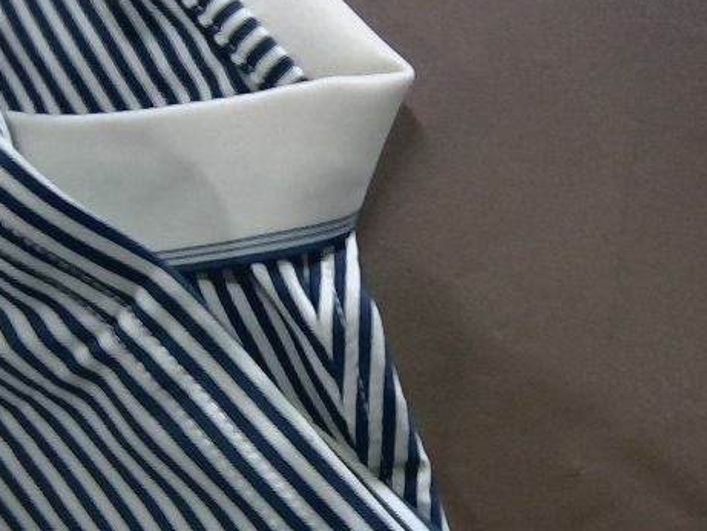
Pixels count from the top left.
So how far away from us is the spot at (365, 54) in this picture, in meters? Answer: 0.171 m
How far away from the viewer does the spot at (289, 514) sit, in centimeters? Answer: 15.3 cm
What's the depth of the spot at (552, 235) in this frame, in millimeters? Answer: 173 mm
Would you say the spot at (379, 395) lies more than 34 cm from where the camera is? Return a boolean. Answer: false
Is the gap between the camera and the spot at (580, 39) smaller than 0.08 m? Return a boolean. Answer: false
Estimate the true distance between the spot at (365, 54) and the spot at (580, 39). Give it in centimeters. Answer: 5.4 cm
